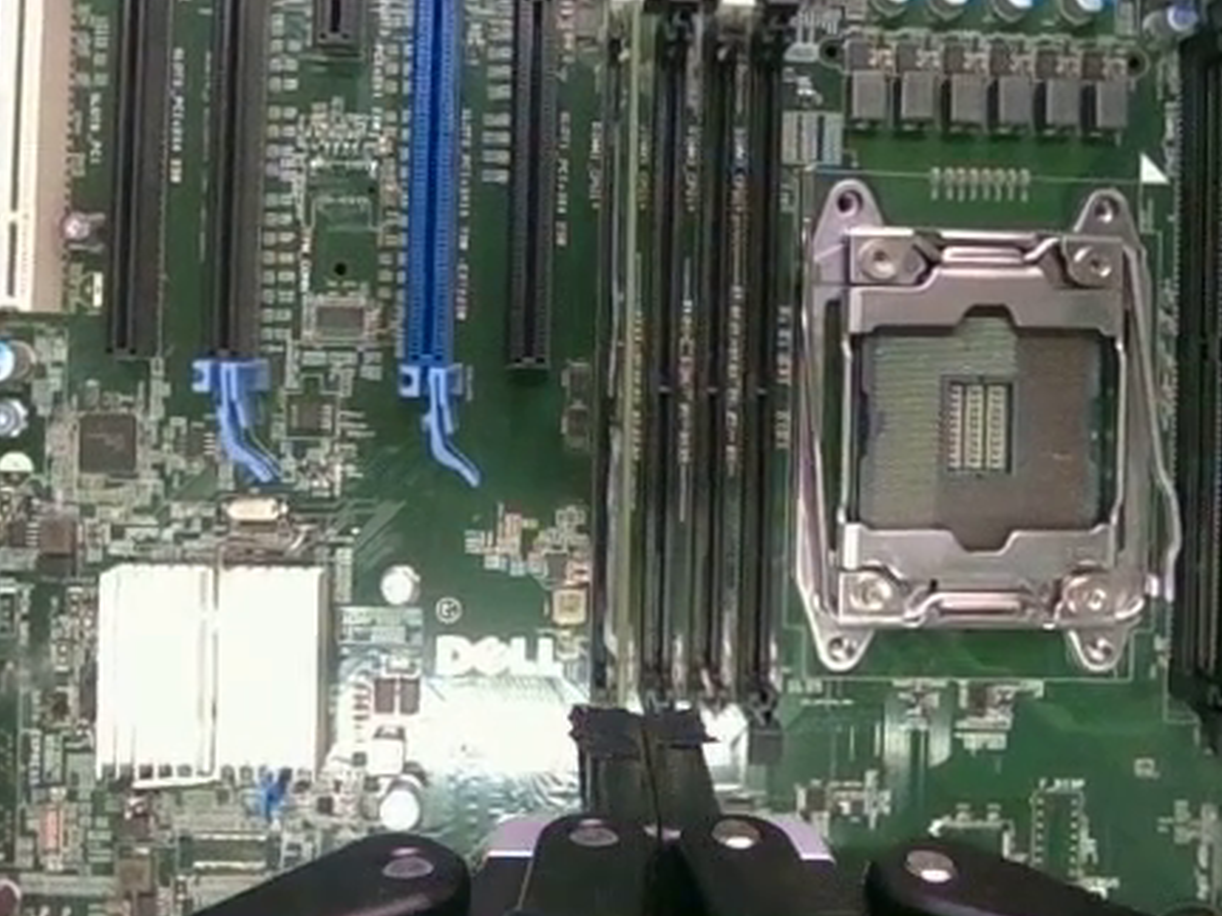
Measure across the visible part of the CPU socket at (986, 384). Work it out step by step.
True size ≈ 8.3 cm
Edges: (986, 233), (986, 628)
Size in pixels = 628 - 233 = 395 px
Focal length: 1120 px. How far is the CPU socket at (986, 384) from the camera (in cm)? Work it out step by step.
Distance from the camera = focal length * true size / size in pixels = 1120 * 8.3 / 395 = 23.5 cm
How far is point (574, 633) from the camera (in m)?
0.235
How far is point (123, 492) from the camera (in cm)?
23.2
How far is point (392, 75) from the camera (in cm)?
23.5
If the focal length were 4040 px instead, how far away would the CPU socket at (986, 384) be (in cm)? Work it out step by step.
Distance from the camera = focal length * true size / size in pixels = 4040 * 8.3 / 395 = 84.9 cm
